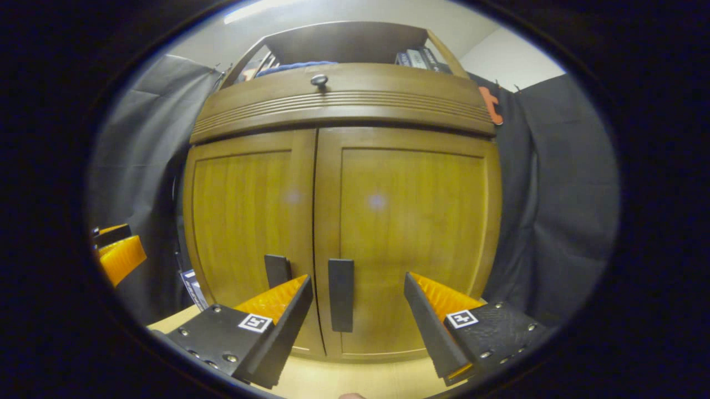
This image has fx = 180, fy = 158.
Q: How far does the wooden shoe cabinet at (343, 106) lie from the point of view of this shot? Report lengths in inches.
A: The depth is 8.2 in.
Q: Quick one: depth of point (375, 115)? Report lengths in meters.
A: It's 0.207 m away.
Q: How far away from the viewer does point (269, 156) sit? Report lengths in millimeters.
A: I'd say 221 mm.
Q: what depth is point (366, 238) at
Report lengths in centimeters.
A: That's 21.8 cm.
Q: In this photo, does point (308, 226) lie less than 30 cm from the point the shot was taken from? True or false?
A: true
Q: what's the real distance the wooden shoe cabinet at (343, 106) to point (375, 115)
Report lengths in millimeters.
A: They're about 46 mm apart.
